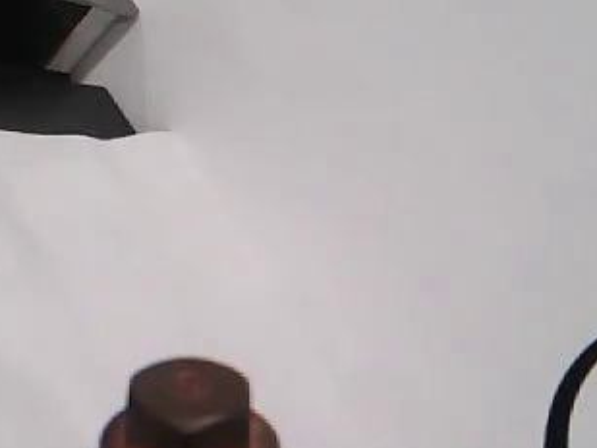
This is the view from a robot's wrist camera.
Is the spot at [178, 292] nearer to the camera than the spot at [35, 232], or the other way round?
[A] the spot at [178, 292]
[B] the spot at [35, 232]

B

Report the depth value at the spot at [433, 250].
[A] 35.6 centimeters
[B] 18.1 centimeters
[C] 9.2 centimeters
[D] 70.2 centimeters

D

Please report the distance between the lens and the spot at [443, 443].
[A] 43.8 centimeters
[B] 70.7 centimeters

B

